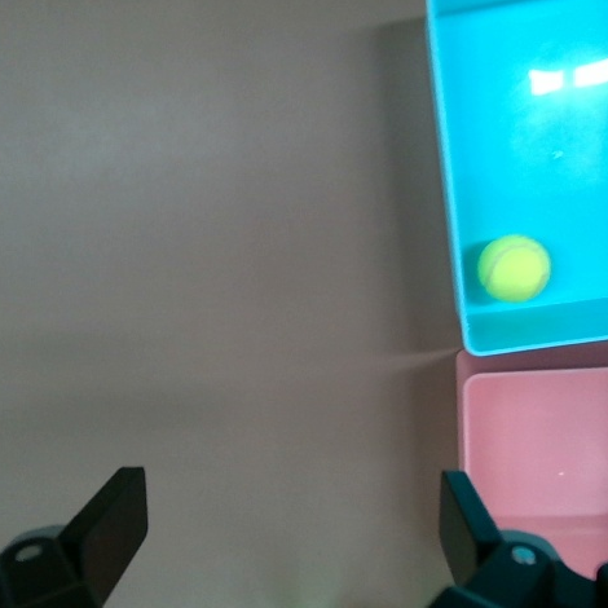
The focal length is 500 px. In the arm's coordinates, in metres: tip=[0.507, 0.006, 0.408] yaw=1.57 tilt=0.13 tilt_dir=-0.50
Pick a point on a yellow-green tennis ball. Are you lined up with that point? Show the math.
Yellow-green tennis ball: at (506, 271)
Going straight down, the gripper lands at: (338, 275)
Offset right in the image ≈ 0.162 m
Offset up in the image ≈ 0.012 m
Image right, in the arm's axes = (cos(yaw), sin(yaw)) = (cos(1.57), sin(1.57)) = (0.001, 1.000)
Image up, in the arm's axes = (-sin(yaw), cos(yaw)) = (-1.000, 0.001)
Move = offset right × image right + offset up × image up = 0.162 × (0.001, 1.000) + 0.012 × (-1.000, 0.001) = (-0.012, 0.162) m
Goal = tip + move = (0.507, 0.006) + (-0.012, 0.162) = (0.495, 0.168) m
Distance to move = √((-0.012)² + 0.162²) = 0.162 m
Lined up (within 0.02 m)? 0.162 ≥ 0.02, so no
